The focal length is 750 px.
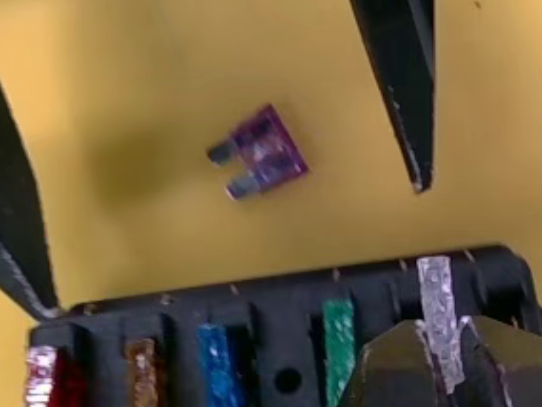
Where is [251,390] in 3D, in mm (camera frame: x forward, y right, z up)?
(125, -3, -31)

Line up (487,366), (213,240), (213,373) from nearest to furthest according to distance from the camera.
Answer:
(487,366), (213,373), (213,240)

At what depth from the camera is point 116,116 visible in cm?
18.2

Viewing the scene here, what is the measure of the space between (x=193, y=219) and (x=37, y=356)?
50 mm

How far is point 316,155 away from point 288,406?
6.5 centimetres

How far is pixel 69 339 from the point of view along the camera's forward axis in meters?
0.134

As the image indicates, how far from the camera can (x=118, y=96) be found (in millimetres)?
184

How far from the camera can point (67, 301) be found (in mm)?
168

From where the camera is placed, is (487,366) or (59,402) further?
(59,402)

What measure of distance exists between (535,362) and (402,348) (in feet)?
0.048

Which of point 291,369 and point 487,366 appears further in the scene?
point 291,369

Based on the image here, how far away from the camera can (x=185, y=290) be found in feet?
0.472

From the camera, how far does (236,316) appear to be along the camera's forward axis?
0.427ft

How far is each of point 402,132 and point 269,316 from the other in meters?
0.040

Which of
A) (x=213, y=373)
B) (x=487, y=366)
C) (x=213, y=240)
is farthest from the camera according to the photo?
(x=213, y=240)

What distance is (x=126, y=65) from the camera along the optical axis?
0.186 meters

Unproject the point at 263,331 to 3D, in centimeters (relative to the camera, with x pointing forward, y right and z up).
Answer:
(13.0, -0.1, -2.2)

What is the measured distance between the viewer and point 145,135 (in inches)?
7.03

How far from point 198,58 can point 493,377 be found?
126mm

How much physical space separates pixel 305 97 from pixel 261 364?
7.1cm

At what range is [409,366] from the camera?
0.076 metres

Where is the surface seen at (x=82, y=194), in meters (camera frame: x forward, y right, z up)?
(0.177, -0.041, 0.001)

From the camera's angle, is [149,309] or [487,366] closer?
[487,366]
